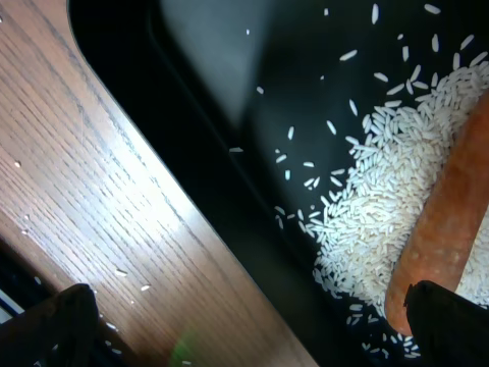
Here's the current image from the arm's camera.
1. How far is the carrot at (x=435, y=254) from the end effector fingertips?
1) 97 mm 2) 57 mm
1) 97 mm
2. How far to the side of the end effector does the black tray at (x=179, y=64) lie?
1) right by 30 mm 2) left by 30 mm
2) left by 30 mm
3. If the hand keeps moving straight where it points, how far until the fingertips are level with the black tray at (x=179, y=64)?
1) 83 mm 2) 14 mm 3) 45 mm 4) 25 mm
1) 83 mm
4. on the wrist cam picture how far up or down is the black tray at (x=179, y=64) from where the fingers aim
1) up by 55 mm 2) down by 55 mm
1) up by 55 mm
